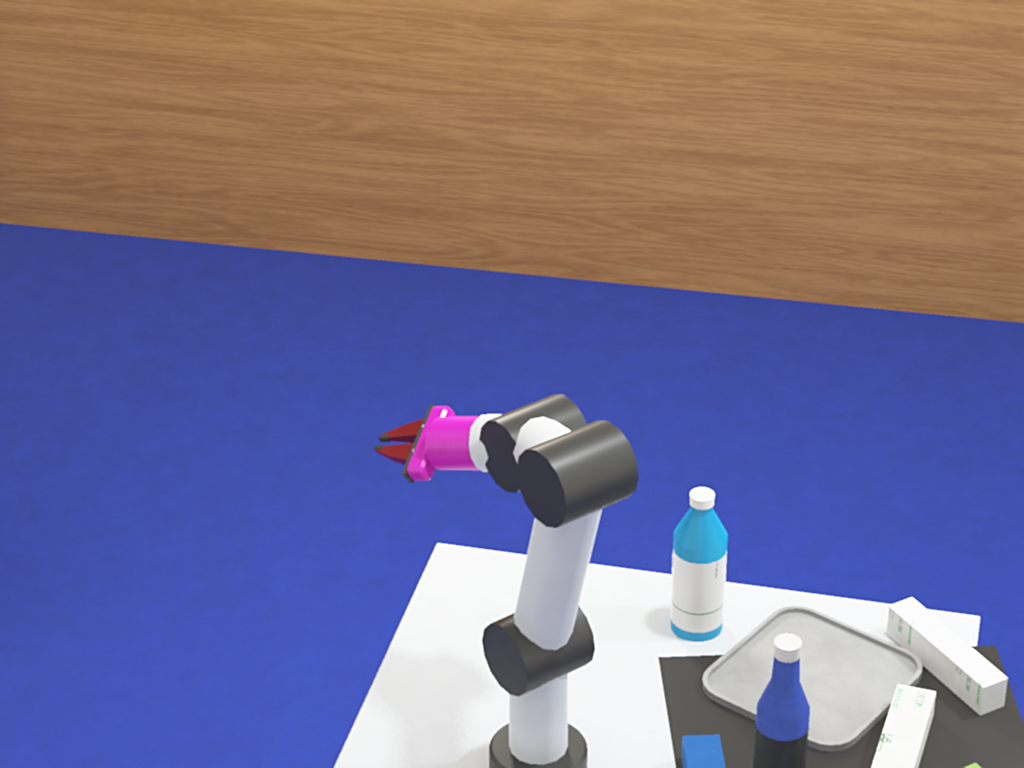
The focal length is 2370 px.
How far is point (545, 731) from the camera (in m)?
2.73
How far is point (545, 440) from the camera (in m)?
2.57
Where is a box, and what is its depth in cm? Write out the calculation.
Location: (947, 656)
Opposite edges: (890, 606), (1003, 705)
Size in the image = sqrt((1003 - 890)^2 + (705 - 606)^2) = 150 px
True size ≈ 19.3 cm
Distance = focal length * true size / size in the image = 2370 * 19.3 / 150 = 304.9 cm
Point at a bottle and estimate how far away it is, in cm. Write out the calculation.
Location: (698, 571)
Opposite edges: (672, 563), (725, 565)
Size in the image = sqrt((725 - 672)^2 + (565 - 563)^2) = 53 px
True size ≈ 6.6 cm
Distance = focal length * true size / size in the image = 2370 * 6.6 / 53 = 295.1 cm
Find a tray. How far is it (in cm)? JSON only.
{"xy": [831, 674], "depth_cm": 294.0}
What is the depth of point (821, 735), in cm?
284.0
